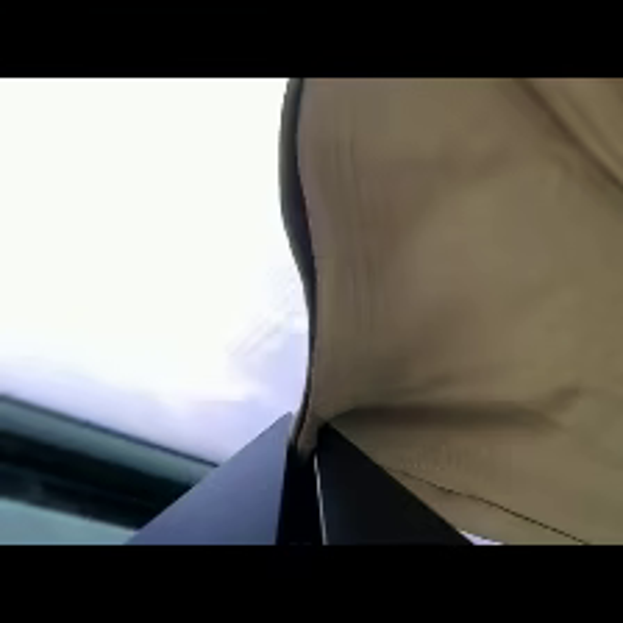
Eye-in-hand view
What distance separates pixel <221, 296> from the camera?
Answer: 11 inches
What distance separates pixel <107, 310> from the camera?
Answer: 10 inches
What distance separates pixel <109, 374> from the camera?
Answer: 10 inches
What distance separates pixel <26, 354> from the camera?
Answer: 10 inches
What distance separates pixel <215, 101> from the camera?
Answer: 9 inches
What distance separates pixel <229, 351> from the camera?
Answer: 11 inches
